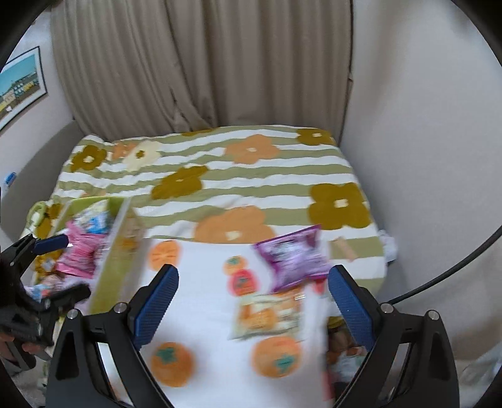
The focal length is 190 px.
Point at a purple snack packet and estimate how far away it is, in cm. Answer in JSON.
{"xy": [293, 259], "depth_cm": 31.5}
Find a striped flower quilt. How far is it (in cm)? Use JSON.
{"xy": [226, 175], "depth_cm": 86.5}
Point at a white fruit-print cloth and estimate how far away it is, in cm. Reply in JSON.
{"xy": [203, 310], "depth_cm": 32.9}
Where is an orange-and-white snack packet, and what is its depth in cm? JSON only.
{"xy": [268, 315], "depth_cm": 27.3}
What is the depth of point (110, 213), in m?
0.371
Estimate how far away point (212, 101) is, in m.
1.103
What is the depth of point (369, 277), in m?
0.515
